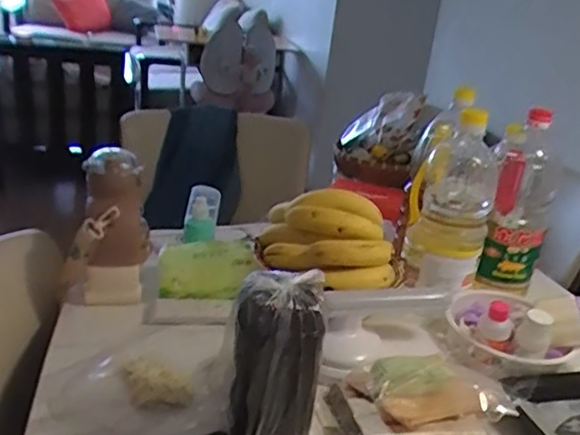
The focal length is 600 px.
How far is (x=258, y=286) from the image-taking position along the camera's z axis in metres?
0.51

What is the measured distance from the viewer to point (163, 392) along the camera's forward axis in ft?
2.03

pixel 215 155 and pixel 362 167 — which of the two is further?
pixel 362 167

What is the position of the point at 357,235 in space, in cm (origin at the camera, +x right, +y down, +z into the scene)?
(8.3, 2.2, 74.2)

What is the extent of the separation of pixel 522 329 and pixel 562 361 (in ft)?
0.20

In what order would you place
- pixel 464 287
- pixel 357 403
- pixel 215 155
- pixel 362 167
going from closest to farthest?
pixel 357 403
pixel 464 287
pixel 215 155
pixel 362 167

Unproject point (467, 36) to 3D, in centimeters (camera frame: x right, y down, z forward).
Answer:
(48.7, -49.6, 165.2)

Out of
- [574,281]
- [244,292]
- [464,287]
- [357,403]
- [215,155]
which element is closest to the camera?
[244,292]

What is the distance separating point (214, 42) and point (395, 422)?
73.10 inches

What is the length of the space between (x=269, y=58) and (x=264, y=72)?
5.6cm

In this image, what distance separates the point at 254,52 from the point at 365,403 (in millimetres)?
1618

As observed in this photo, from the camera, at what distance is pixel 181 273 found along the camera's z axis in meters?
0.77

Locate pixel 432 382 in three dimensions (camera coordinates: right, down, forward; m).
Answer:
(0.146, 0.169, 0.617)

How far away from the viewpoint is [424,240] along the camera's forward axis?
797 millimetres

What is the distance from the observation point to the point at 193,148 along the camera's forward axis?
121.0 cm

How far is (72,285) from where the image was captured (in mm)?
759

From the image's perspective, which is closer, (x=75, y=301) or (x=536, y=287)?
(x=75, y=301)

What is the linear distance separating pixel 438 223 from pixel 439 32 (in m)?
1.02

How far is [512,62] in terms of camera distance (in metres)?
1.74

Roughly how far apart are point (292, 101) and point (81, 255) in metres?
1.93

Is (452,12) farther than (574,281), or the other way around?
(452,12)

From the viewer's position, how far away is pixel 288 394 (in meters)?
0.54

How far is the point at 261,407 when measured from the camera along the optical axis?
53.8cm
